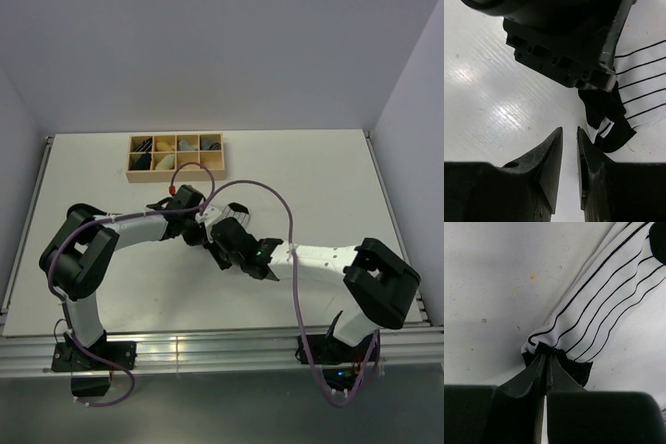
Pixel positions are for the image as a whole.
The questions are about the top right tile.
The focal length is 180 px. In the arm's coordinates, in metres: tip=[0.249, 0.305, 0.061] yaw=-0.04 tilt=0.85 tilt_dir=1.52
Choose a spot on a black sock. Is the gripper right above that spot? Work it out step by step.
Black sock: at (607, 127)
Going straight down, the gripper lands at: (570, 126)
Offset right in the image ≈ 0.038 m
Offset up in the image ≈ 0.000 m
Image right, in the arm's axes = (cos(yaw), sin(yaw)) = (cos(-0.04), sin(-0.04)) = (0.999, -0.040)
Image up, in the arm's axes = (-sin(yaw), cos(yaw)) = (0.040, 0.999)
Move = offset right × image right + offset up × image up = 0.038 × (0.999, -0.040) + 0.000 × (0.040, 0.999) = (0.038, -0.002) m
New position = tip + move = (0.249, 0.305) + (0.038, -0.002) = (0.287, 0.303) m
Distance to move = √(0.038² + (-0.002)²) = 0.038 m
Lined up (within 0.02 m)? 0.038 ≥ 0.02, so no
